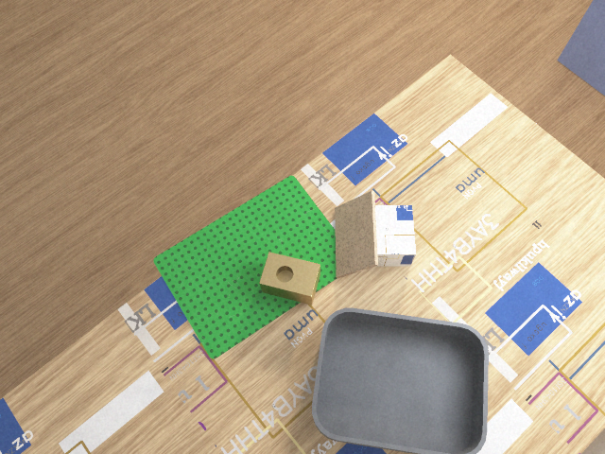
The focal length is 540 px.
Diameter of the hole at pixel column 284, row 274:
1.1 in
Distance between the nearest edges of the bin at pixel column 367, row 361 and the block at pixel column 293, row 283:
1.6 in
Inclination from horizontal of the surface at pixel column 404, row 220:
0°
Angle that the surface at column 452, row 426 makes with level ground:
0°
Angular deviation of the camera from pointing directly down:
23°
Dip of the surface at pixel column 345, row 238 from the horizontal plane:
48°
